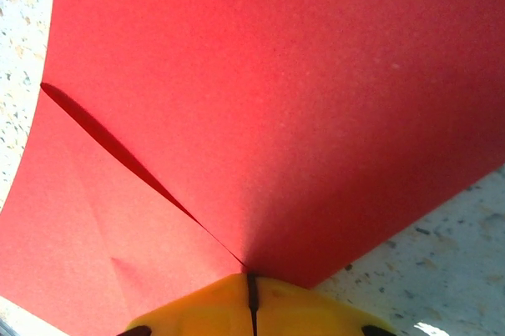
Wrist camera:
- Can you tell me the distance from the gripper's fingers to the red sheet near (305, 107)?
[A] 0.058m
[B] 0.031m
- [A] 0.058m
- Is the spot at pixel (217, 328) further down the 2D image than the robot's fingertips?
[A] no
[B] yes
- [B] yes
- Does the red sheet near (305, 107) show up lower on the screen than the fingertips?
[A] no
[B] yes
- [A] no
